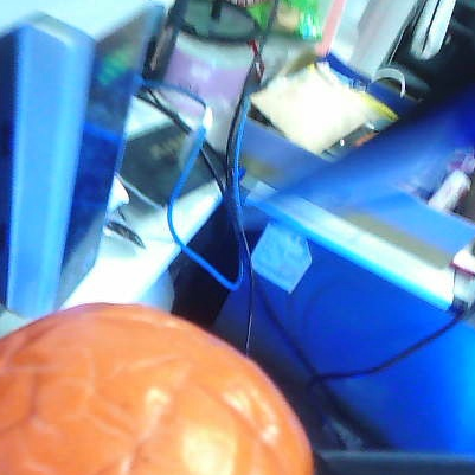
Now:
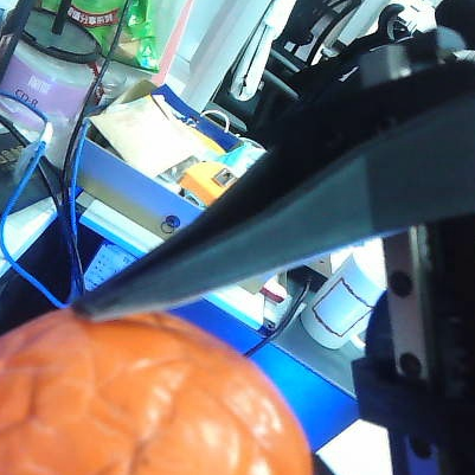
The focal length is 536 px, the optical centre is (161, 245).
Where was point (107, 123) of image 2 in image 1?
[267, 101]
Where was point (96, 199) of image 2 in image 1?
[259, 180]
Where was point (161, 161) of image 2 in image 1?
[327, 135]
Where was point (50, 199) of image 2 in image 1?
[214, 183]
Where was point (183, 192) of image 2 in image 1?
hidden
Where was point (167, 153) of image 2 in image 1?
[334, 125]
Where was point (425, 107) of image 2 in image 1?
moved
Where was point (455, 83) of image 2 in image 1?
moved
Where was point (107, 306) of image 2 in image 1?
moved
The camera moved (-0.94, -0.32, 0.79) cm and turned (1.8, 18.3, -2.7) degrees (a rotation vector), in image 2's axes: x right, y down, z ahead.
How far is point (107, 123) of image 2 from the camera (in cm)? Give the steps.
In image 1: (267, 101)
Lens distortion: small
Corrected for the turn = (267, 101) rotated by (-1.8, -18.3, 2.7) degrees = (100, 122)
Parallax in x = 100 - 107 = -7 px, too small to triangulate
Depth by eye ≈ 67.5 cm
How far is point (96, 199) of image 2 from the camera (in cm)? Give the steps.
In image 1: (259, 180)
Lens distortion: small
Corrected for the turn = (259, 180) rotated by (-1.8, -18.3, 2.7) degrees = (89, 198)
Parallax in x = 89 - 96 = -7 px, too small to triangulate
Depth by eye ≈ 67.5 cm
